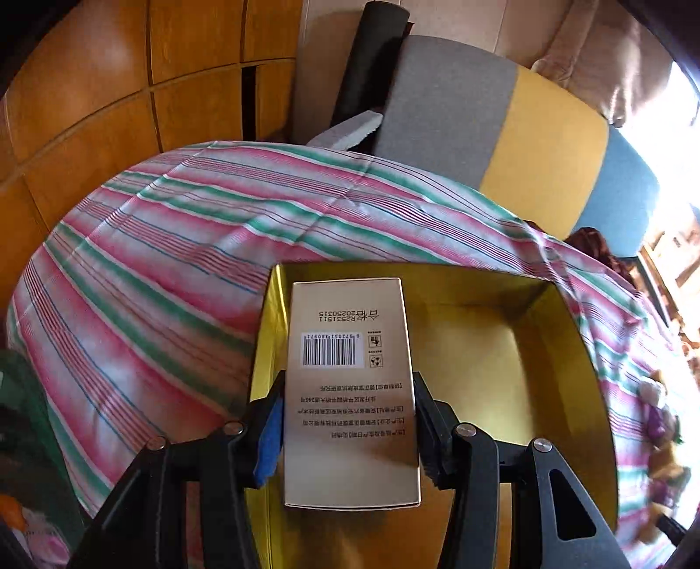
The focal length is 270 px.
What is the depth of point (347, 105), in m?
0.773
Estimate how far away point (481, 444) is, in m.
0.064
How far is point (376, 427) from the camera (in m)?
0.091
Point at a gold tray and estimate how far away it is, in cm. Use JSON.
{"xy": [565, 372], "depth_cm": 19.6}
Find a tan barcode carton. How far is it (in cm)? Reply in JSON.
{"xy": [350, 390], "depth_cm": 9.8}
